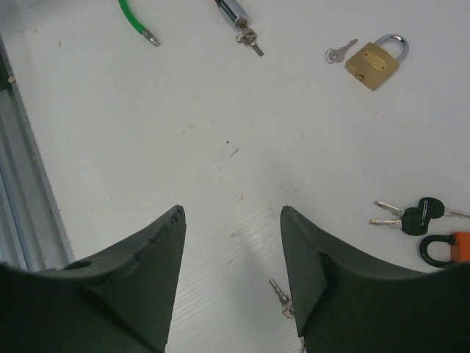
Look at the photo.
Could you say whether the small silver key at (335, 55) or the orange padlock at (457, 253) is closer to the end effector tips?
the orange padlock
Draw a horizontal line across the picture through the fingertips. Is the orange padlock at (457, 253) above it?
no
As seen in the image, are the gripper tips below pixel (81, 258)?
no
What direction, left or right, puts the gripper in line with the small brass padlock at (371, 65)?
right
